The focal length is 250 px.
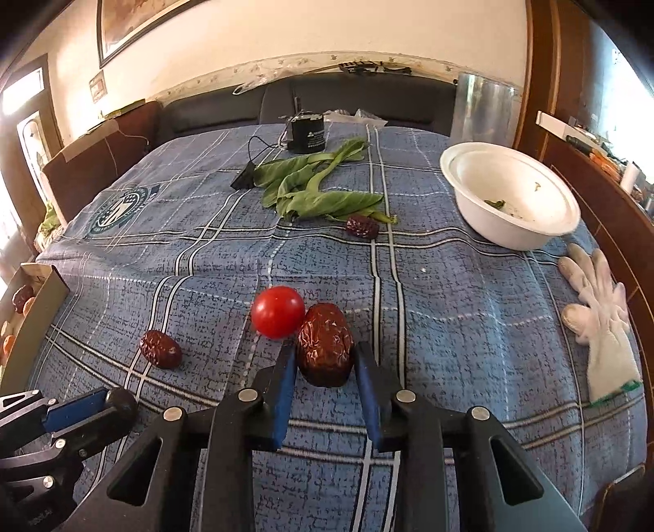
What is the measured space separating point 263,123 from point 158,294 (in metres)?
1.179

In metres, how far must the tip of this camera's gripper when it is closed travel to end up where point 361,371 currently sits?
0.034

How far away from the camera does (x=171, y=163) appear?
38.1 cm

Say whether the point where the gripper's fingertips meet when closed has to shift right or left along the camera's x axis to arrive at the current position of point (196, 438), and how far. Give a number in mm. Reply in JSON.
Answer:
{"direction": "left", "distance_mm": 42}

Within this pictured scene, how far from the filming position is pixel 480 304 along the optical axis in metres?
0.143

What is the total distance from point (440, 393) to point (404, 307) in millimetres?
56

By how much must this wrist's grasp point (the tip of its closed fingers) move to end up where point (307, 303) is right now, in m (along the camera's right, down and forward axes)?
(-0.010, -0.024, 0.024)

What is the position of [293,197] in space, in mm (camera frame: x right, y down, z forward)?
(-26, -75, 214)

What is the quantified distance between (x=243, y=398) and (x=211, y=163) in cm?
38.7

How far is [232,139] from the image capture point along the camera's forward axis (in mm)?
427

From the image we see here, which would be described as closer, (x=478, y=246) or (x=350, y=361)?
(x=350, y=361)

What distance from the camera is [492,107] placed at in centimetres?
20.7

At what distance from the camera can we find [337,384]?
10.7cm

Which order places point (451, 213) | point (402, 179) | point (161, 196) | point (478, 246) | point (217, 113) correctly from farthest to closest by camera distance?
point (217, 113) > point (161, 196) > point (402, 179) > point (451, 213) > point (478, 246)

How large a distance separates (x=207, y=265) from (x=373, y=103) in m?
1.095

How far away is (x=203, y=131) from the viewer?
43.53 inches

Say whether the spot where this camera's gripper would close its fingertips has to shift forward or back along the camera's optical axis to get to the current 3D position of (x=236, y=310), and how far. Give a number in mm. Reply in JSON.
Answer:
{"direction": "forward", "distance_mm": 25}

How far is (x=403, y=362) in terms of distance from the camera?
0.124 m

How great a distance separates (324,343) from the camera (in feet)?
0.370

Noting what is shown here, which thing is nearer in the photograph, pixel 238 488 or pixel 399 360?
pixel 238 488

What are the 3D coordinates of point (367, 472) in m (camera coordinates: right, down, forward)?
(0.021, 0.089, 0.093)

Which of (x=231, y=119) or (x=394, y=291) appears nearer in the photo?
(x=394, y=291)

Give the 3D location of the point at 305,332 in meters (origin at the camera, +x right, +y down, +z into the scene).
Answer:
(-0.009, 0.024, 0.120)

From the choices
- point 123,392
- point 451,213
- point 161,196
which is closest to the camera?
point 123,392

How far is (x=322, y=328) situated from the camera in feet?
0.390

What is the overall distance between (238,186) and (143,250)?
131 mm

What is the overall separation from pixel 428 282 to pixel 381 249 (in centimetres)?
4.5
